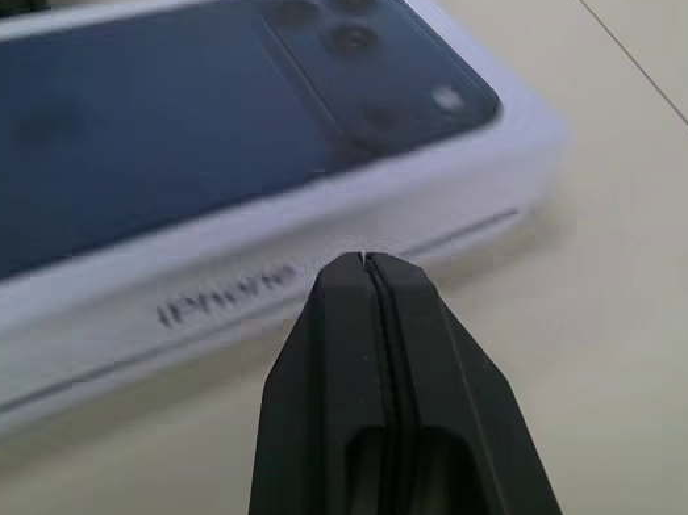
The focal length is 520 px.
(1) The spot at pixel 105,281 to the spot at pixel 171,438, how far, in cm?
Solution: ~4.5 cm
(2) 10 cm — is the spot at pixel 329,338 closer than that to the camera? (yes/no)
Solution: yes
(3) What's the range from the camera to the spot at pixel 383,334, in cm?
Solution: ~7.1 cm
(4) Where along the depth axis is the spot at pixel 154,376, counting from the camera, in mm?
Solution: ~120 mm
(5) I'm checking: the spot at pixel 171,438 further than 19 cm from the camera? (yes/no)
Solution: no
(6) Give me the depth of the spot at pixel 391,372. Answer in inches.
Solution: ~2.6 in
